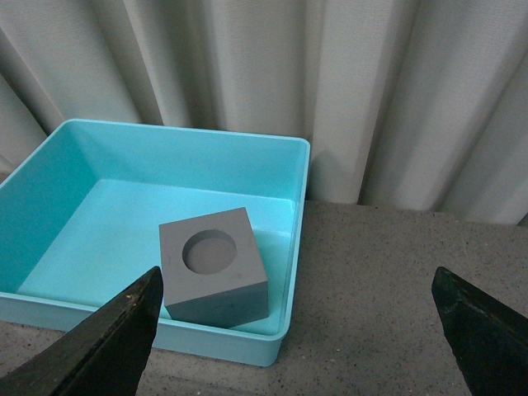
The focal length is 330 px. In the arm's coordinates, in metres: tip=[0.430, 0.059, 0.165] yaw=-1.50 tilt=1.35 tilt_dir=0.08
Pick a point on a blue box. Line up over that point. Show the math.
Blue box: at (85, 204)
Going straight down, the gripper lands: below the picture
Error right in the picture ≈ -0.272 m
Error up in the picture ≈ 0.277 m
Picture right, in the arm's axes = (cos(yaw), sin(yaw)) = (cos(-1.50), sin(-1.50)) = (0.071, -0.997)
Picture up, in the arm's axes = (-sin(yaw), cos(yaw)) = (0.997, 0.071)
Move = error right · picture right + error up · picture up = -0.272 · (0.071, -0.997) + 0.277 · (0.997, 0.071) = (0.257, 0.291) m
Target = tip + move = (0.430, 0.059) + (0.257, 0.291) = (0.687, 0.350) m
Length of the move = √(0.257² + 0.291²) = 0.388 m
Lined up before the move (within 0.02 m)? 0.388 ≥ 0.02, so no
